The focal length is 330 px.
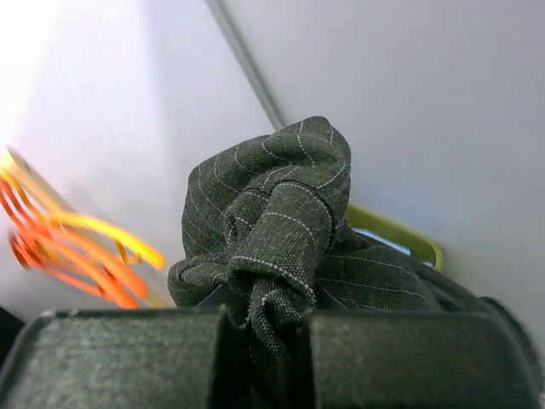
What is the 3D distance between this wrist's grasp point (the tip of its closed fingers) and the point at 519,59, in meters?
0.269

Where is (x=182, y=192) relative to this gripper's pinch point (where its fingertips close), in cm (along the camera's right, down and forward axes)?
(-20.1, -5.2, 57.5)

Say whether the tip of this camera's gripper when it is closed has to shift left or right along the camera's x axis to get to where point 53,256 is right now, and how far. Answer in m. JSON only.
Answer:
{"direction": "left", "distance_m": 0.403}

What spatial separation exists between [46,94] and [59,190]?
0.175 metres

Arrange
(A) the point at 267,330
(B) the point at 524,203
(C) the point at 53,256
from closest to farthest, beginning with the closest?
(A) the point at 267,330 < (B) the point at 524,203 < (C) the point at 53,256

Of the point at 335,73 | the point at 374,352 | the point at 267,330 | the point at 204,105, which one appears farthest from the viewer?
the point at 204,105

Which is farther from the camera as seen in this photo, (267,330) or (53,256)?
(53,256)

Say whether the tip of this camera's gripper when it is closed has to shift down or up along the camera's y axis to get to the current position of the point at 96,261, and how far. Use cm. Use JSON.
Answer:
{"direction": "down", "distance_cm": 4.3}

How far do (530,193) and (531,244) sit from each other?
0.244 ft

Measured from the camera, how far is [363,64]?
1.387 ft

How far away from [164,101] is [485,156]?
0.570m

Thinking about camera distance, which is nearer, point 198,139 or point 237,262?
point 237,262

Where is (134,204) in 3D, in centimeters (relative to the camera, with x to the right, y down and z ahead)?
(-29.3, -0.9, 69.2)

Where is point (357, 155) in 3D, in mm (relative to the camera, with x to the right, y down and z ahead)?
(141, -91, 579)

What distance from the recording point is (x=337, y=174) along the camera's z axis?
0.369ft

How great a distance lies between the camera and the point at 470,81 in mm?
313

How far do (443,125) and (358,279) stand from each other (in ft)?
1.003

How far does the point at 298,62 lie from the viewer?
553mm

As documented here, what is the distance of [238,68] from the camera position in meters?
0.708

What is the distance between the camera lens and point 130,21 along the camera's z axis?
613 mm

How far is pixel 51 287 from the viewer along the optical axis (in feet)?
2.156

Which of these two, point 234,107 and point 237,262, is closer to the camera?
point 237,262

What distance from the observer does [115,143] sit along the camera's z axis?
2.137 feet

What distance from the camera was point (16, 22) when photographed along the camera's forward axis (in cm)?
55.1

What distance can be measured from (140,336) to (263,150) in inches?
4.06

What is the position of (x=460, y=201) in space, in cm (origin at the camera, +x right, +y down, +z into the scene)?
(23.8, -0.9, 42.7)

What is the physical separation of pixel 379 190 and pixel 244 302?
54.3 centimetres
